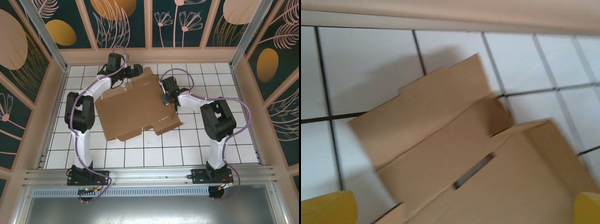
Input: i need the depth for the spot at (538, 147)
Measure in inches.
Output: 10.8 inches
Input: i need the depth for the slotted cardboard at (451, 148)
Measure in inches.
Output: 9.4 inches
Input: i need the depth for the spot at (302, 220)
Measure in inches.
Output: 2.7 inches
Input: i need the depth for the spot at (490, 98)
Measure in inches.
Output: 11.1 inches
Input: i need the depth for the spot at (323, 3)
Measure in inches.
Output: 9.6 inches
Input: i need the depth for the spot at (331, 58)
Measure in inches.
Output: 9.0 inches
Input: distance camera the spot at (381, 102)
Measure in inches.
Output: 9.0 inches
